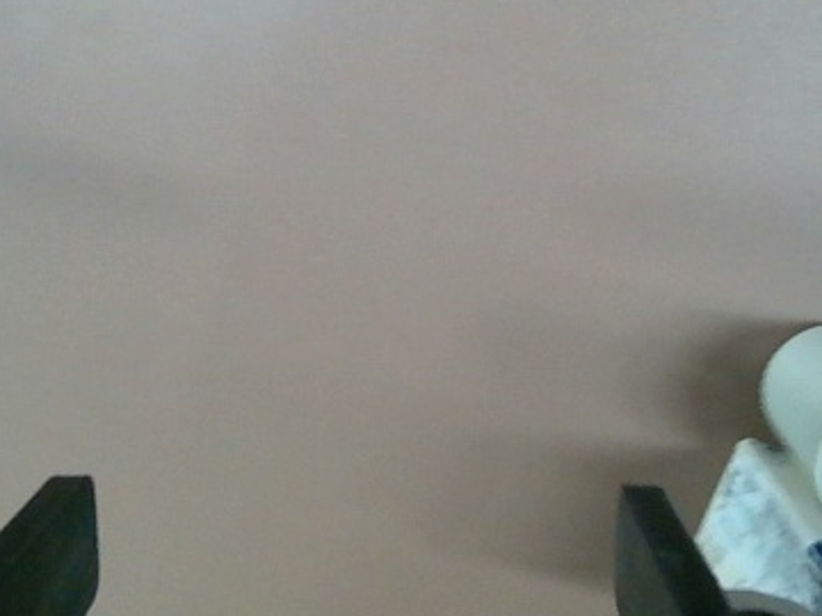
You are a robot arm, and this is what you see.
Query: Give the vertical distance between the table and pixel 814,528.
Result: Its height is 8.3 cm.
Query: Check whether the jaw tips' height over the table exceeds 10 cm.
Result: yes
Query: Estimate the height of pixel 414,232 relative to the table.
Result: Its height is 0.0 cm.
